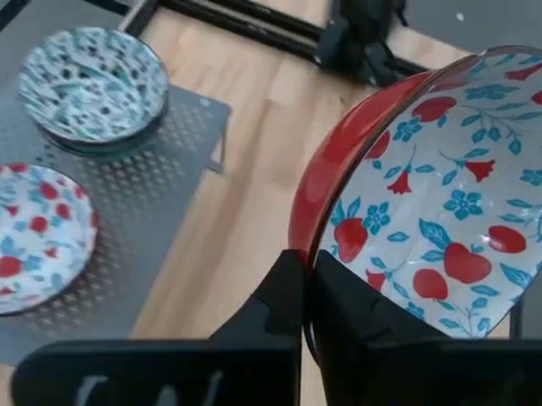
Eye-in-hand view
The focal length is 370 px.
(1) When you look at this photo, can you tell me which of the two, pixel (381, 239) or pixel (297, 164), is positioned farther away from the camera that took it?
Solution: I think pixel (297, 164).
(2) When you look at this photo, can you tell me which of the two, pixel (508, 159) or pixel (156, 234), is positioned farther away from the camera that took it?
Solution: I think pixel (156, 234).
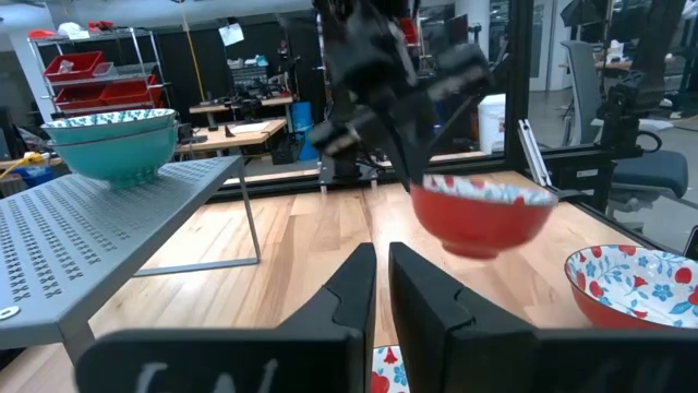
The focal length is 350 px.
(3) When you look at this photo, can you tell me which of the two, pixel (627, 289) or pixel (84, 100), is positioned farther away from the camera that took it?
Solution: I think pixel (84, 100).
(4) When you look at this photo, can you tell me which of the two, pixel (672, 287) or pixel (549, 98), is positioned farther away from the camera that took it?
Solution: I think pixel (549, 98).
